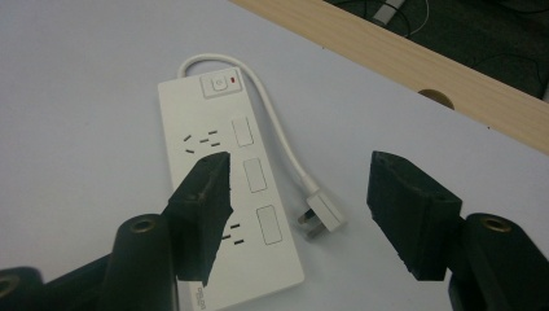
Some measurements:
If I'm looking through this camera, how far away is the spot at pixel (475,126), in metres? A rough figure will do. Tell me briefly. About 0.30 m.
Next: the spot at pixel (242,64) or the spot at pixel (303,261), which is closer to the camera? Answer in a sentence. The spot at pixel (303,261) is closer to the camera.
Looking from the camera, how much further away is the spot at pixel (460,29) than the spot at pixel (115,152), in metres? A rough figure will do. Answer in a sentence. The spot at pixel (460,29) sits 0.92 m further back.
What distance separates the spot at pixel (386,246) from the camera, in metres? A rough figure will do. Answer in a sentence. That's 0.25 m.
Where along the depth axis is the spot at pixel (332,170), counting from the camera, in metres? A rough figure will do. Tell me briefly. Estimated at 0.27 m.
